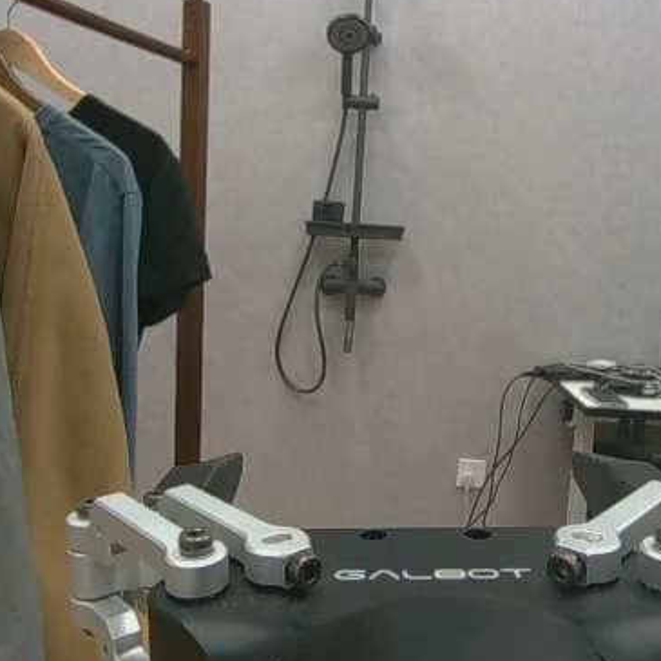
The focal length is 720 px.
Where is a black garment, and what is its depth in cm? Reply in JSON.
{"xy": [174, 261], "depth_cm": 89.1}
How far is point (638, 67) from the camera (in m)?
2.07
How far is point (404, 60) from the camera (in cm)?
207.4
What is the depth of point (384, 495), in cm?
220.7
